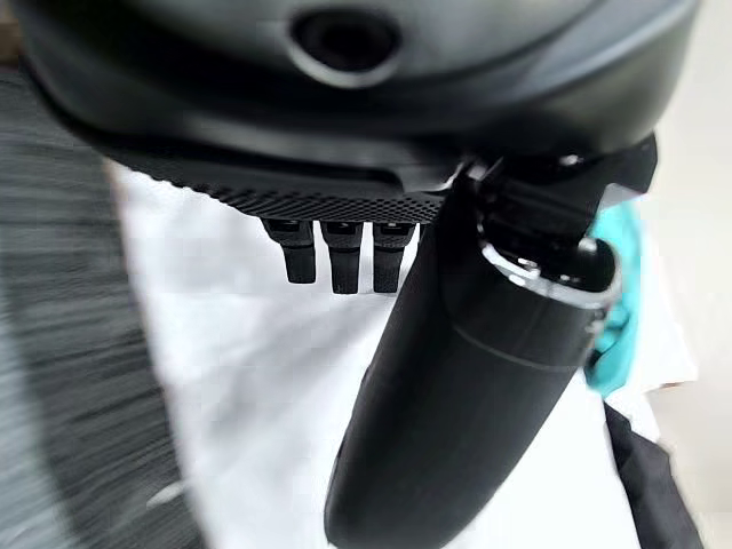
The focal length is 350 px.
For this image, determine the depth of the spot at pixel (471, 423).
~6.2 centimeters.
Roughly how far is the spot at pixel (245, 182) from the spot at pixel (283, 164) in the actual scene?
~1.1 centimeters.
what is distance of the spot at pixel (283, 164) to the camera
~6.0 centimeters.
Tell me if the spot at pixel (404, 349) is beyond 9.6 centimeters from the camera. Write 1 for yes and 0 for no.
0
